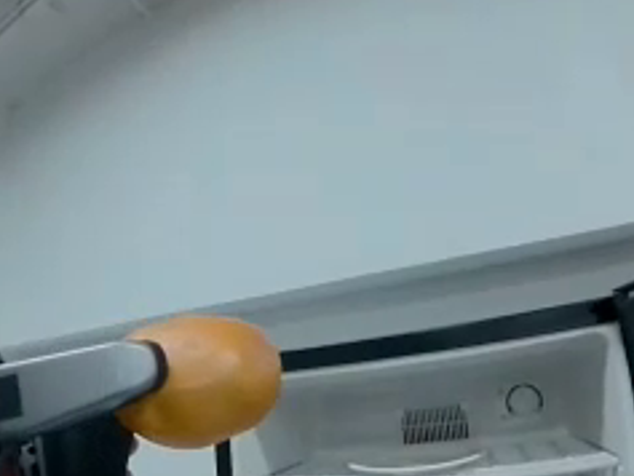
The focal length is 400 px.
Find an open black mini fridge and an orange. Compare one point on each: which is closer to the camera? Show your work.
Open black mini fridge: at (477, 423), depth ~ 48.8 cm
Orange: at (201, 381), depth ~ 18.1 cm
Depths: 18.1 < 48.8
Closer: orange
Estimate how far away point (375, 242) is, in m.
1.068
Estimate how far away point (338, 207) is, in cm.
113.7
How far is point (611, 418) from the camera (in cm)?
28.4
